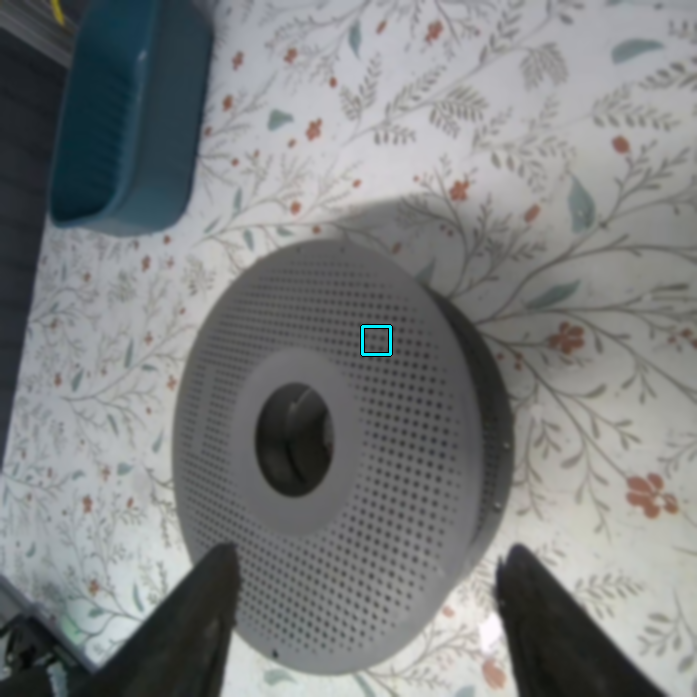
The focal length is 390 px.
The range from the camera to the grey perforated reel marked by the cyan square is 18.5 centimetres.
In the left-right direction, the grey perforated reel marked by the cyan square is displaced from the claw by 0.5 centimetres to the right.
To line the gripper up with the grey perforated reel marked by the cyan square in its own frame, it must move 0.5 centimetres up.
